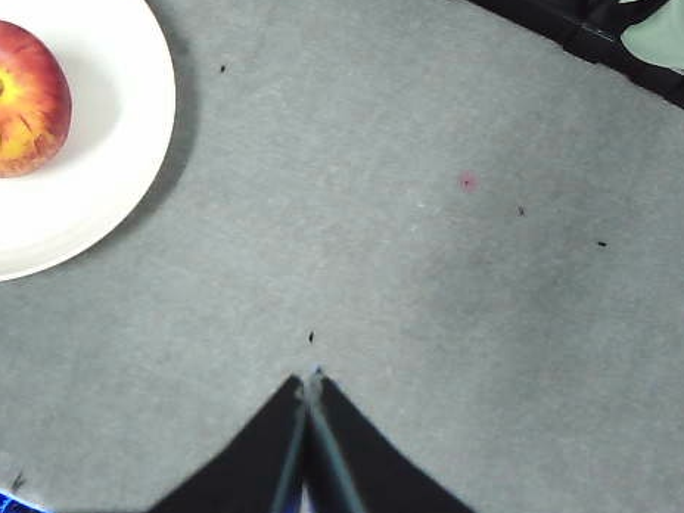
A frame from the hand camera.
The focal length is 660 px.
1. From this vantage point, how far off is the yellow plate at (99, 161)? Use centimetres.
36.3 centimetres
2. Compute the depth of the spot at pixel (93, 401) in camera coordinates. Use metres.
0.339 metres
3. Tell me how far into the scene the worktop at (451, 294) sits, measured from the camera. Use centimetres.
38.8 centimetres
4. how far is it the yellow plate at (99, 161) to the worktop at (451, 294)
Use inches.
8.4 inches
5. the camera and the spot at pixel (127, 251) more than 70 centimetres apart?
no
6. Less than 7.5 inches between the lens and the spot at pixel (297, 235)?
no
